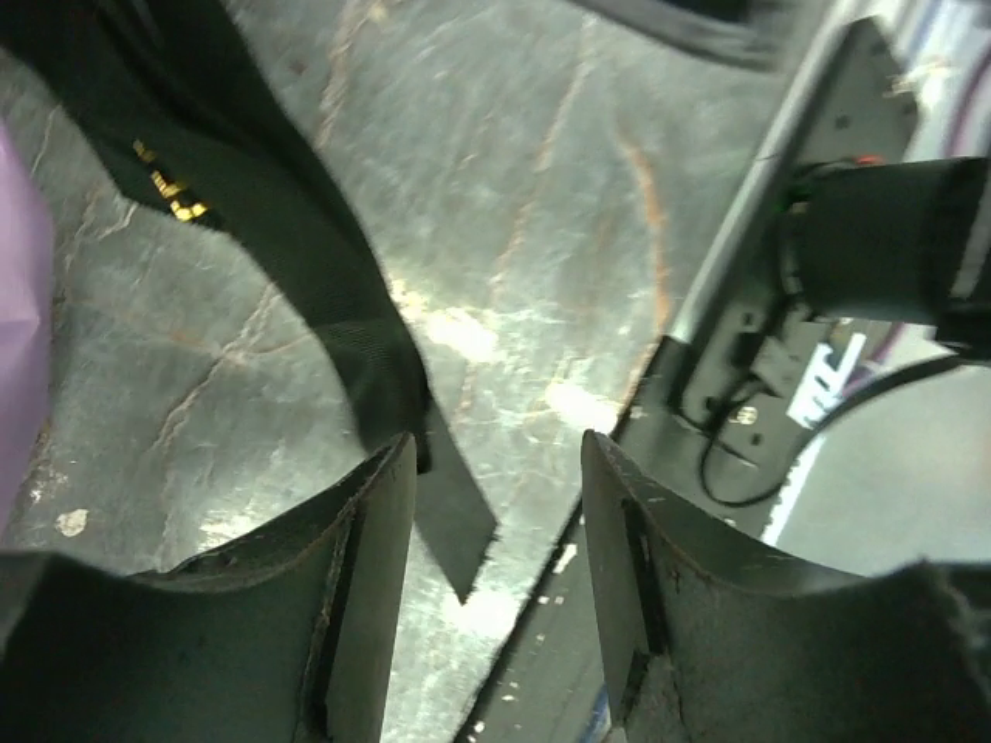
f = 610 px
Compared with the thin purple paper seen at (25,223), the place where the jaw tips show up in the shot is lower.
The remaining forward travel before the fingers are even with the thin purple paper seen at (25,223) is 0.2 inches.
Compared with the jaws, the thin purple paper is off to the left.
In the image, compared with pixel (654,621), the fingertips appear higher.
